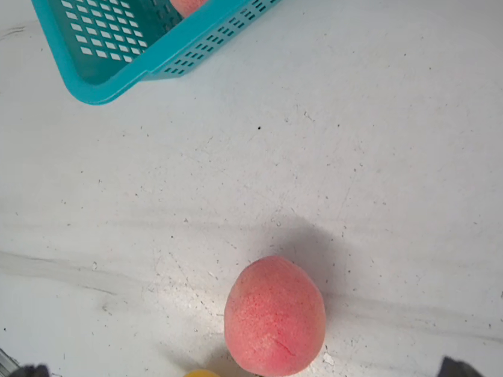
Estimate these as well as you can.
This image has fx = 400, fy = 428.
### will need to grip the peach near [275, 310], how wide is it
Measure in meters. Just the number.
0.067

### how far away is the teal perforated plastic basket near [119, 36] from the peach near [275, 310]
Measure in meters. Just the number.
0.244

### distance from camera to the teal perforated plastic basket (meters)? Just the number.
0.348

